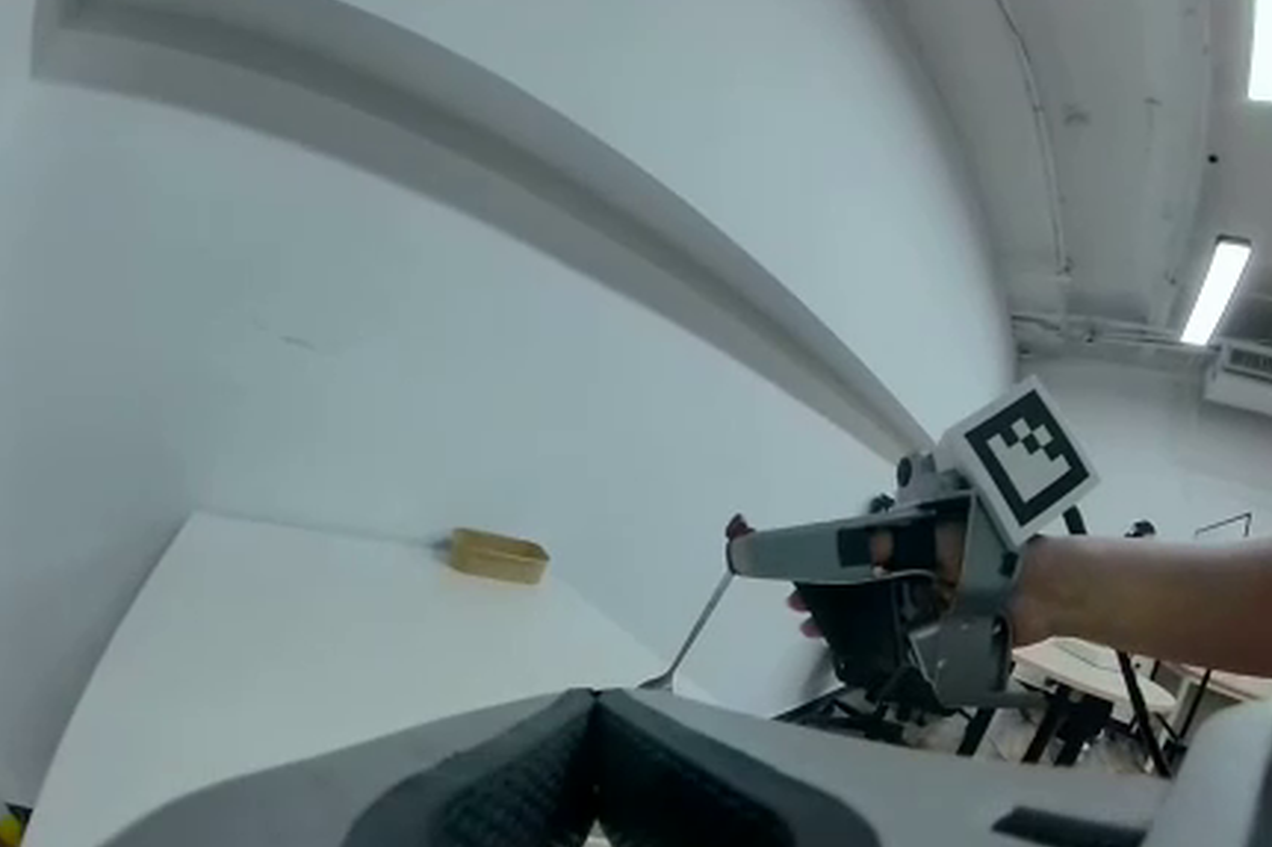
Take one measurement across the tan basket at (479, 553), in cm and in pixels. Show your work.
Real size ≈ 16.3 cm
Edge pixels: (450, 547), (545, 566)
Size in pixels = √((545 − 450)² + (566 − 547)²) = 97 px
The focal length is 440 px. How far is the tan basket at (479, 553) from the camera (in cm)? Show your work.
Distance = focal length × real size / size in pixels = 440 × 16.3 / 97 = 73.9 cm
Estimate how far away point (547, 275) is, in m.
0.820
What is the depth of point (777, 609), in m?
1.596
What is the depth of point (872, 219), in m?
1.199
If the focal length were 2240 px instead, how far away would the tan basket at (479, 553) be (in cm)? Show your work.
Distance = focal length × real size / size in pixels = 2240 × 16.3 / 97 = 376.4 cm
